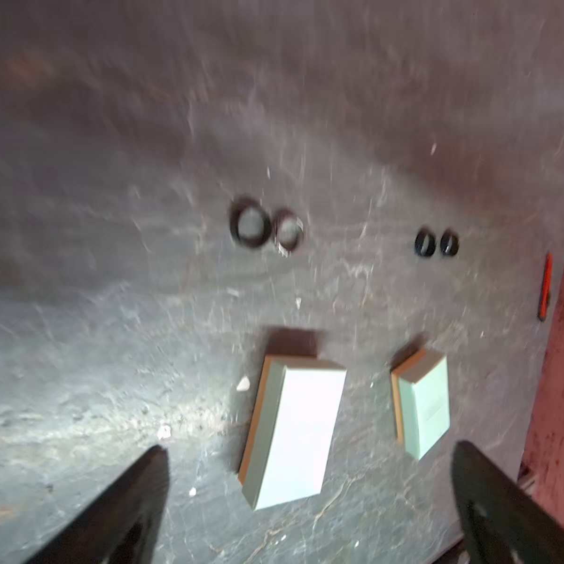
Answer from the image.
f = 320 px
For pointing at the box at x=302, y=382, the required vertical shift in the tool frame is down.
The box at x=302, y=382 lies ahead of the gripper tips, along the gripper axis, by 3.1in.
